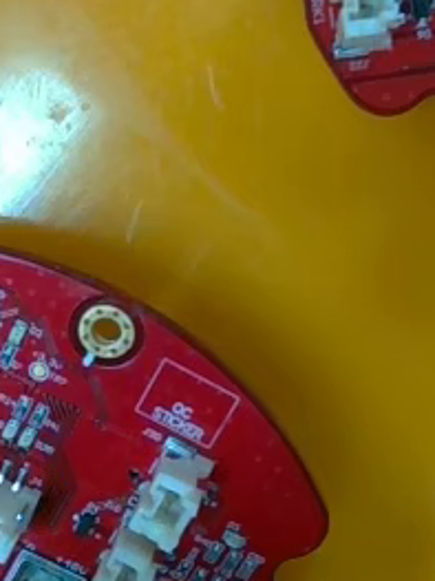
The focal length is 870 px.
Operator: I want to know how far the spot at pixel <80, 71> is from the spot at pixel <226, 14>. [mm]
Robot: 18 mm.
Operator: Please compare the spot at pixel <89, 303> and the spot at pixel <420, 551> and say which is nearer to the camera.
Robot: The spot at pixel <89, 303>.
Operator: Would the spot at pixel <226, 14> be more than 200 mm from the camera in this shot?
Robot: No.
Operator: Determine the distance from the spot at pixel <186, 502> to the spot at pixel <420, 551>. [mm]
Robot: 40 mm.
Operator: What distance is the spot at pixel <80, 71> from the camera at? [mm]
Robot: 104 mm.
